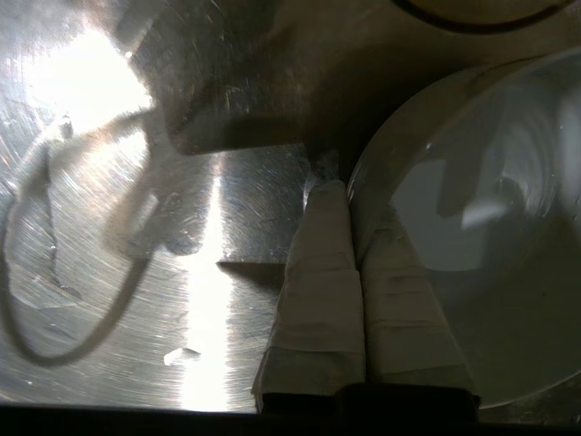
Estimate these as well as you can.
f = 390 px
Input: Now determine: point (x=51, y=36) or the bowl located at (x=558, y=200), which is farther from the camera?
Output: The bowl located at (x=558, y=200).
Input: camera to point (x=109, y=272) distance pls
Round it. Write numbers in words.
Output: Fifteen centimetres.
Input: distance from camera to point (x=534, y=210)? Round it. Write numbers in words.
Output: Seventeen centimetres.
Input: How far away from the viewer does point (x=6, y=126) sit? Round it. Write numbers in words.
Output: Thirteen centimetres.
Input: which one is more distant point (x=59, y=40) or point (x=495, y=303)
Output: Point (x=495, y=303).
